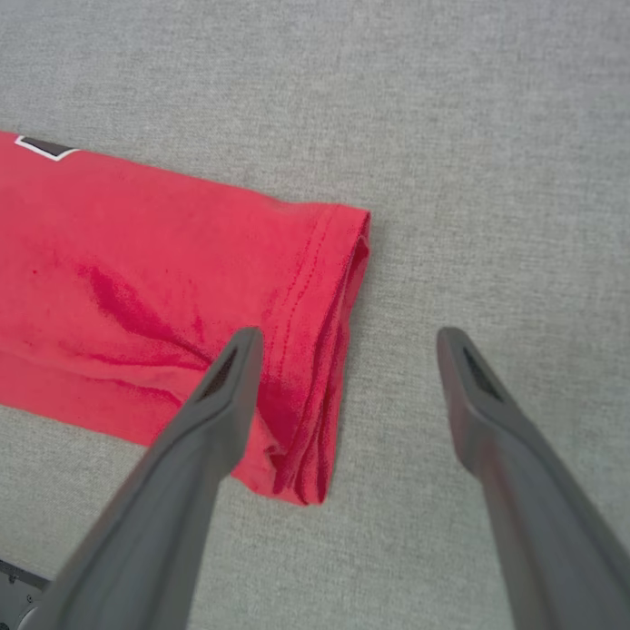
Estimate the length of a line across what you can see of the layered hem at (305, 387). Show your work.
True span ≈ 11.0 cm
Opposite edges: (277, 495), (354, 209)
Apparent span = sqrt((354 - 277)^2 + (495 - 209)^2) = 296 px
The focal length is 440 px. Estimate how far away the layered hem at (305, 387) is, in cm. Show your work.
Distance = focal length * true span / apparent span = 440 * 11.0 / 296 = 16.4 cm
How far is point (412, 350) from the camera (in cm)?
17.0
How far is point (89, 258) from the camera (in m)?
0.18
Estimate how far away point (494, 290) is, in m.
0.17
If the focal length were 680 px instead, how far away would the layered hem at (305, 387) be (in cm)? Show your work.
Distance = focal length * true span / apparent span = 680 * 11.0 / 296 = 25.3 cm
